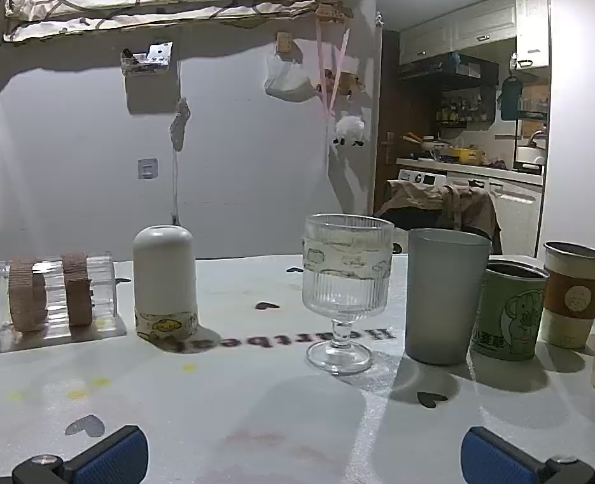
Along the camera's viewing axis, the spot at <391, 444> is 28 cm out.
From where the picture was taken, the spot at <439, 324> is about 39 cm away.
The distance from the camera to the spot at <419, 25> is 316 cm.
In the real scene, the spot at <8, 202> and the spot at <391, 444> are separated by 128 cm, point to point.
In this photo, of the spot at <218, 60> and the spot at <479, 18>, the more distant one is the spot at <479, 18>.
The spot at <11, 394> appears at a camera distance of 31 cm.
